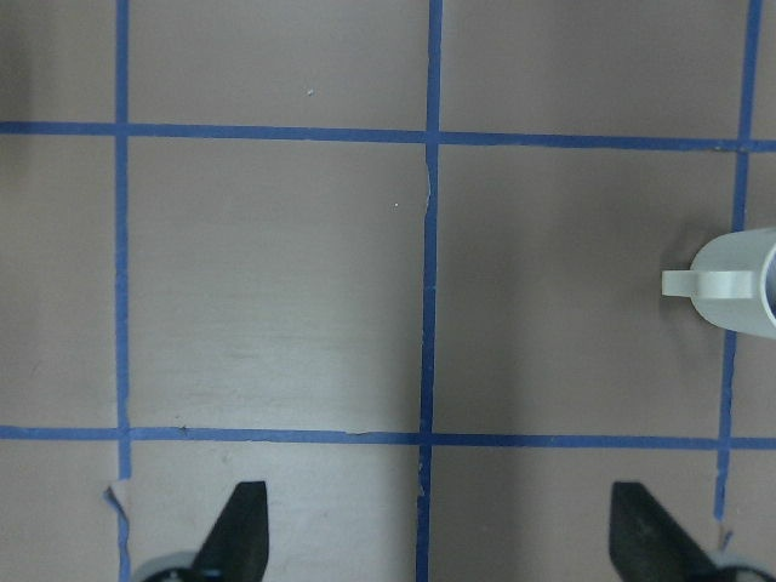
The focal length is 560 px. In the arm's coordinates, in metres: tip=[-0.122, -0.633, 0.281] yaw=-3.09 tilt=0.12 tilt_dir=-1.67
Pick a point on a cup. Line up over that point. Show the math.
Cup: pixel (729, 284)
Going straight down, the gripper lands at: (403, 368)
Gap right in the picture: about 0.209 m
Gap up in the picture: about 0.060 m
Picture right, in the arm's axes = (cos(yaw), sin(yaw)) = (cos(-3.09), sin(-3.09)) = (-0.999, -0.052)
Picture up, in the arm's axes = (-sin(yaw), cos(yaw)) = (0.052, -0.999)
Move = gap right * picture right + gap up * picture up = 0.209 * (-0.999, -0.052) + 0.060 * (0.052, -0.999) = (-0.206, -0.071) m
Target = tip + move = (-0.122, -0.633) + (-0.206, -0.071) = (-0.328, -0.704) m
Length of the move = sqrt((-0.206)^2 + (-0.071)^2) = 0.218 m
Lined up already (within 0.02 m)? 0.218 >= 0.02, so no
